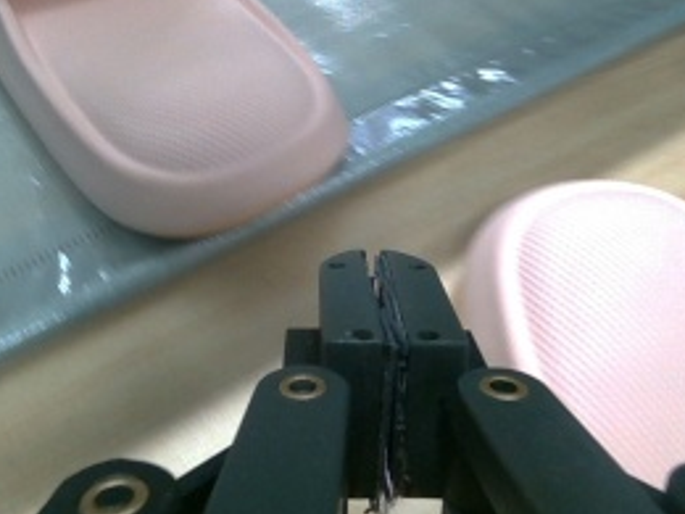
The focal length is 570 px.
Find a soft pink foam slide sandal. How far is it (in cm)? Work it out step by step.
Pixel: (169, 90)
Opposite edges: (25, 114), (343, 114)
Span in pixels = 343 - 25 = 318 px
Physical span: about 10.1 cm
Depth = focal length * physical span / span in pixels = 570 * 10.1 / 318 = 18.1 cm
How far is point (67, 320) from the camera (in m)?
0.168
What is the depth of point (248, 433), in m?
0.066
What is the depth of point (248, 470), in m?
0.060
